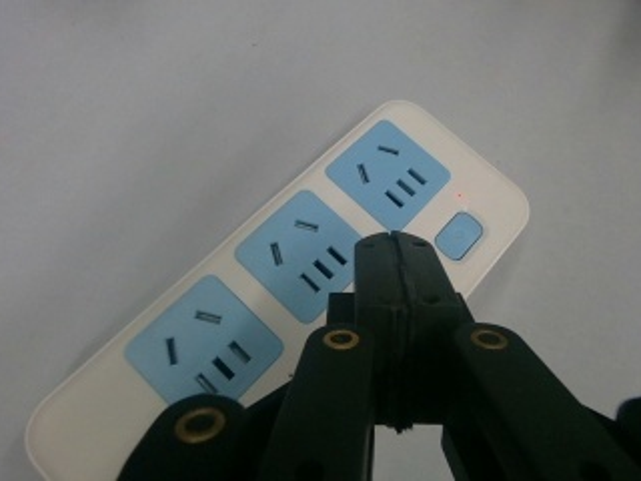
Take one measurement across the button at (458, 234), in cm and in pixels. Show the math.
True size ≈ 1.2 cm
Opposite edges: (446, 224), (472, 247)
Size in the image = √((472 − 446)² + (247 − 224)²) = 35 px
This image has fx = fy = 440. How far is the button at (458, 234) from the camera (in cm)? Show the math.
Distance from the camera = focal length × true size / size in the image = 440 × 1.2 / 35 = 15.1 cm
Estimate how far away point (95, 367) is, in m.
0.125
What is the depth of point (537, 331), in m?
0.174
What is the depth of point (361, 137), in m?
0.160
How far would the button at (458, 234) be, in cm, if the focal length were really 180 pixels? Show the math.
Distance from the camera = focal length × true size / size in the image = 180 × 1.2 / 35 = 6.2 cm
